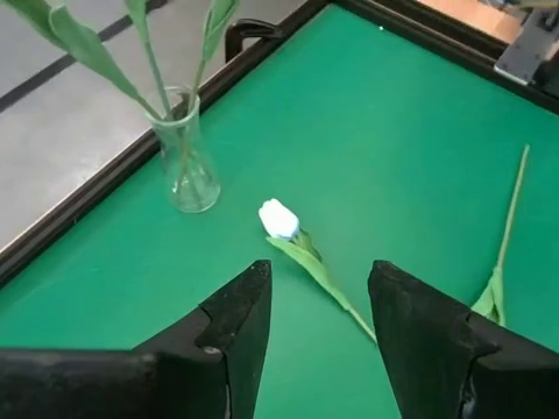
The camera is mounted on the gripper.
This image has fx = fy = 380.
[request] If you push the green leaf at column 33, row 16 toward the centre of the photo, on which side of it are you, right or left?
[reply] left
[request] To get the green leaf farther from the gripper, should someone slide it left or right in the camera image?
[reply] left
